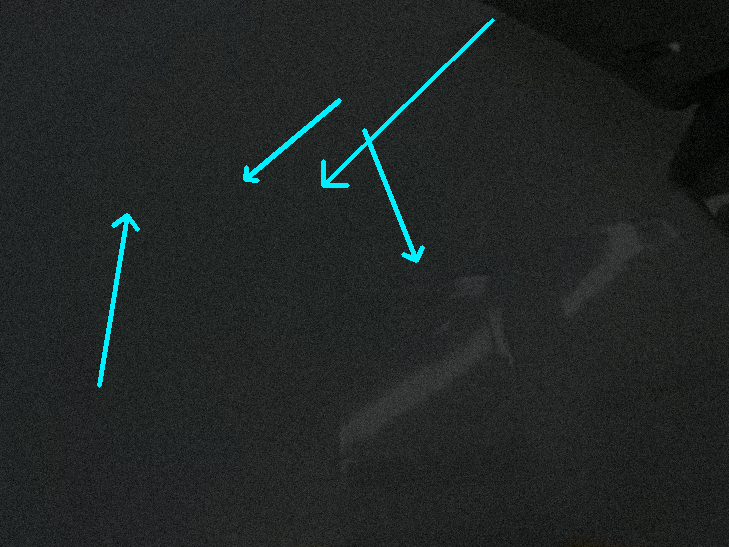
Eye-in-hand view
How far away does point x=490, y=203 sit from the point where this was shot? Roughly 6.4 inches
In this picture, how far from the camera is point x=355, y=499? Roughly 4.8 inches
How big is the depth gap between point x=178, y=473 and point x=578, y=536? Roughly 1.0 inches
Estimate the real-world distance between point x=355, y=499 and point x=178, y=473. Roughly 2.2 inches
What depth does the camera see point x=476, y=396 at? Roughly 5.1 inches
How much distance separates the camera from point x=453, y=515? Roughly 4.6 inches
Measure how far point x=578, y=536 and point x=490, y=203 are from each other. Roughly 4.3 inches
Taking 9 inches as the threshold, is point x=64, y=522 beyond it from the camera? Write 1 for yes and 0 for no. 0
